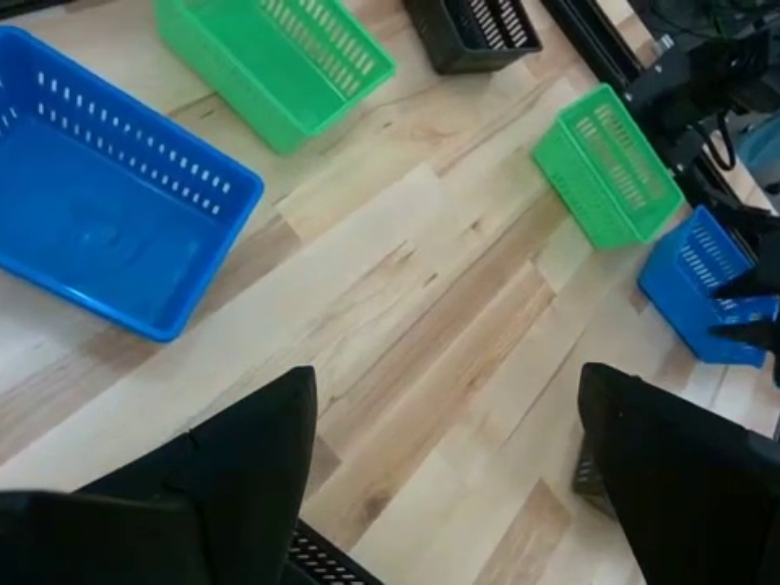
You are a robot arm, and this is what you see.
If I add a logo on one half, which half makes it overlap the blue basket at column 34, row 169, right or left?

Left.

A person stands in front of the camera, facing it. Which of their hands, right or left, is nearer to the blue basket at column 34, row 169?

Right.

